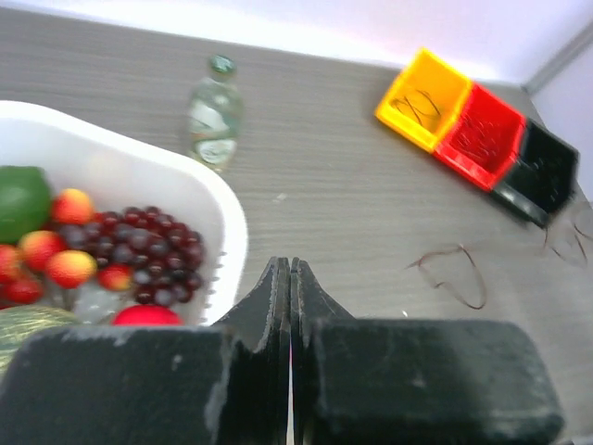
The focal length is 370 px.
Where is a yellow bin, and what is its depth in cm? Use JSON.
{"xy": [424, 99], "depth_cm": 74.1}
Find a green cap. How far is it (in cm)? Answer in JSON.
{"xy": [220, 64], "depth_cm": 38.4}
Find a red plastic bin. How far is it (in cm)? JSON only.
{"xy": [480, 147], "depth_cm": 67.7}
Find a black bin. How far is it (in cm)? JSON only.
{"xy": [538, 185], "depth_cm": 66.9}
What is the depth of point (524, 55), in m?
0.839
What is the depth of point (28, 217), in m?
0.344
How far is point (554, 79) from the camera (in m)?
0.871
